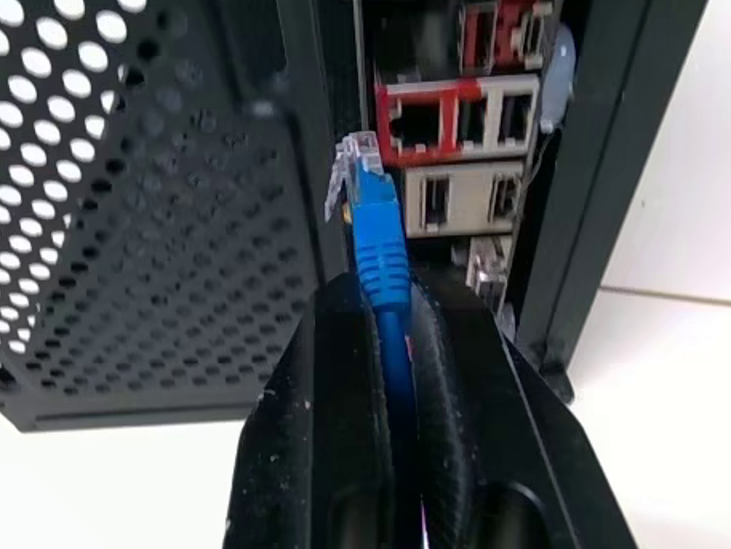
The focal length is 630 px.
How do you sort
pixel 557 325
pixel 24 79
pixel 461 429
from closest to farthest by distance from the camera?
pixel 461 429 < pixel 24 79 < pixel 557 325

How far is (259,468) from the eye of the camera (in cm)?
6.2

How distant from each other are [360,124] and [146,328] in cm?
9.0

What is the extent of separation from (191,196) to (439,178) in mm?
56

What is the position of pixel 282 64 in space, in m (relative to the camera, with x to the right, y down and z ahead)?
(-0.015, -0.039, 0.115)

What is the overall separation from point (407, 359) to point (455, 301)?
0.036 feet

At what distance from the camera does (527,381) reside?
6.9 cm

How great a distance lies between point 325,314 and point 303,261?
8.4cm

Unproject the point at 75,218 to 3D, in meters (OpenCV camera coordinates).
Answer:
(-0.066, -0.013, 0.140)

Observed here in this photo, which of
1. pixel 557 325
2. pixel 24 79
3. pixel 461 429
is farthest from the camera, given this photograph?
pixel 557 325

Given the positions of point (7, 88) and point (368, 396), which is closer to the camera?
point (368, 396)

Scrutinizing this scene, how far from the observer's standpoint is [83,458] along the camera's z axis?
0.220 m

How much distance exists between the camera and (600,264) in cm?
17.1

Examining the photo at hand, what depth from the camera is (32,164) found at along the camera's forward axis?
12.6cm

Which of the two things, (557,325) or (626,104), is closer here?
(626,104)

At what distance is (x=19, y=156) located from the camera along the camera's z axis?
12.4cm

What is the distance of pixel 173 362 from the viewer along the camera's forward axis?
0.629ft

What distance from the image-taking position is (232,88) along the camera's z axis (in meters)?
0.117

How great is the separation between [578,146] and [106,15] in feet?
0.318

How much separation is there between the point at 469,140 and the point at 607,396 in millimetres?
124

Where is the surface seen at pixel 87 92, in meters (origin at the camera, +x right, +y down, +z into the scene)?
(-0.052, -0.034, 0.114)

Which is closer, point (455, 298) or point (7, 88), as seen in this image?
point (455, 298)

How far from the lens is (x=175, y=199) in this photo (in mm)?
140
